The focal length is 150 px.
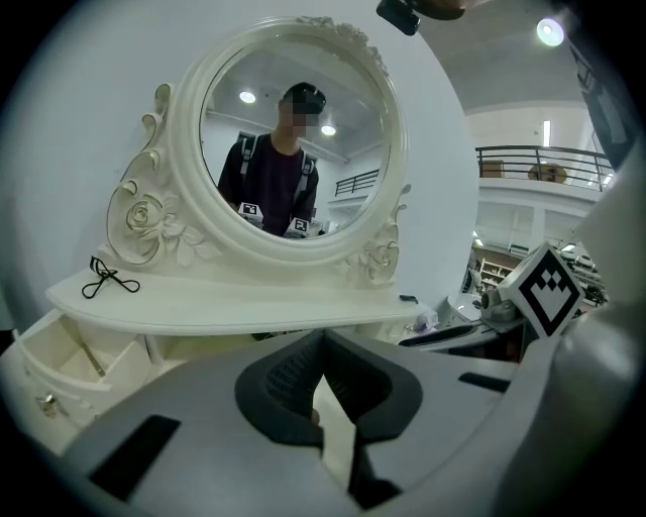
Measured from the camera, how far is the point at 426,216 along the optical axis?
494 mm

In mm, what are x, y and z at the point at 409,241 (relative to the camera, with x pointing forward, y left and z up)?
(469, -295, 50)

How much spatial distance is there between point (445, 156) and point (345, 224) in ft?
2.044

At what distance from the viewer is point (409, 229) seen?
1.490 feet

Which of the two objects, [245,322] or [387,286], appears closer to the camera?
[245,322]

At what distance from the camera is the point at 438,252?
2.007ft

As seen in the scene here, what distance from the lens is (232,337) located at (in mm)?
234

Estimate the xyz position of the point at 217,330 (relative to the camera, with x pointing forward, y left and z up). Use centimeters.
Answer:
(14.2, 11.5, -8.3)

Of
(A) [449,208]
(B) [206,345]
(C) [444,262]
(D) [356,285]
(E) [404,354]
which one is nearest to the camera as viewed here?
(E) [404,354]

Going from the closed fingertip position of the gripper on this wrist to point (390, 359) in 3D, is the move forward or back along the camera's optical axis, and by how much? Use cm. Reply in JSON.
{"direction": "back", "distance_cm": 5.1}

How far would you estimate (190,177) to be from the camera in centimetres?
17.0

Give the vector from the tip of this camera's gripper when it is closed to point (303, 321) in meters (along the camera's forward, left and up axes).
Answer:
(0.093, 0.033, -0.037)

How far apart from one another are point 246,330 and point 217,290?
0.108 m

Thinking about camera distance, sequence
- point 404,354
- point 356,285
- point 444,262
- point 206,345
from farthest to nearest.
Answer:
point 444,262 > point 356,285 > point 206,345 > point 404,354

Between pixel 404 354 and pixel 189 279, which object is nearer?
pixel 404 354

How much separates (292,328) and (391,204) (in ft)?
1.231

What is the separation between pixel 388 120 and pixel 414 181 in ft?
0.672

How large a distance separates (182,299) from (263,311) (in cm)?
11.8

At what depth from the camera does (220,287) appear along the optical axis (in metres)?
0.234

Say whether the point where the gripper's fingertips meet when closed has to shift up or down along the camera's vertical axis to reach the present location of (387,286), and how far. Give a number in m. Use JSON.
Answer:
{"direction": "down", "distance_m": 0.038}

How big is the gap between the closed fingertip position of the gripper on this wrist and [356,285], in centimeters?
29.5

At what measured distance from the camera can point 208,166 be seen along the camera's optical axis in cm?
20.8

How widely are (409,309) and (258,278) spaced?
0.341m

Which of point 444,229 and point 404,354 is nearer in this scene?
point 404,354

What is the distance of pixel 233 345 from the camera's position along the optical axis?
8.62 inches

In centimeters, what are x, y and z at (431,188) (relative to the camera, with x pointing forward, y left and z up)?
(47.4, -41.5, 25.8)

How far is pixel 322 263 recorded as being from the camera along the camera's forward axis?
311 mm
